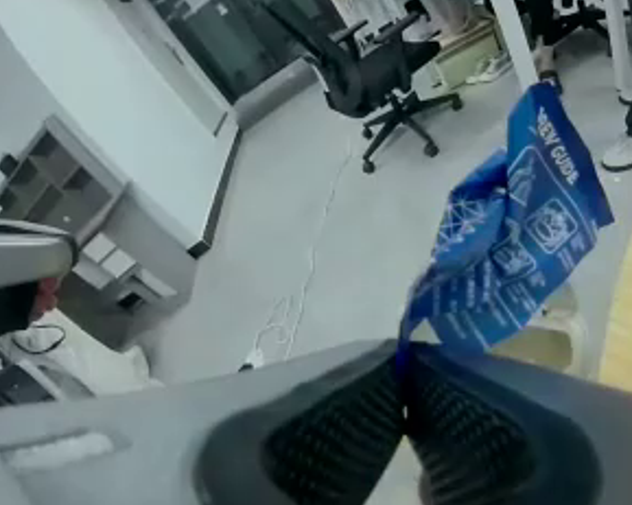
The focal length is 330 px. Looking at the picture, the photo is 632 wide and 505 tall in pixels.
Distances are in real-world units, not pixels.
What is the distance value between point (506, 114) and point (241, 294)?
1650mm

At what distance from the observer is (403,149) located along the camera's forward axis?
5.553 ft

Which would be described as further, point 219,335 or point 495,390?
point 219,335

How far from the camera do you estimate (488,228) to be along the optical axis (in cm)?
9.7

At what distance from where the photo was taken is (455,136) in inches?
57.78

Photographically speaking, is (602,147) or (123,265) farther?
(123,265)

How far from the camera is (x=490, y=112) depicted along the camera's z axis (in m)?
1.400

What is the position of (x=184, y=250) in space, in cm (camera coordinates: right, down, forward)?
(-92.1, 0.2, 237.6)

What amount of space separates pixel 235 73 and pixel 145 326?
10.839 ft

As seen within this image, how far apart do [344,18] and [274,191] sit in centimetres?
268.7

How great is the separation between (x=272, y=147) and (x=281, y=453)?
10.275 feet

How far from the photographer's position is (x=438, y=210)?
127.5 centimetres

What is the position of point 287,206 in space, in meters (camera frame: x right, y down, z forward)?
(-0.182, -0.282, 2.098)

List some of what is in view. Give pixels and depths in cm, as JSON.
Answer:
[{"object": "wrapper", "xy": [523, 217], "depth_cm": 9.3}]

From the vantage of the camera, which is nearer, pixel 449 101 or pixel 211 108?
pixel 449 101

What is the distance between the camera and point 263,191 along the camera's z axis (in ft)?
8.187

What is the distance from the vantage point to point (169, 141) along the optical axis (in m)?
2.652

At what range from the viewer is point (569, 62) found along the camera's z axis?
120.8 centimetres
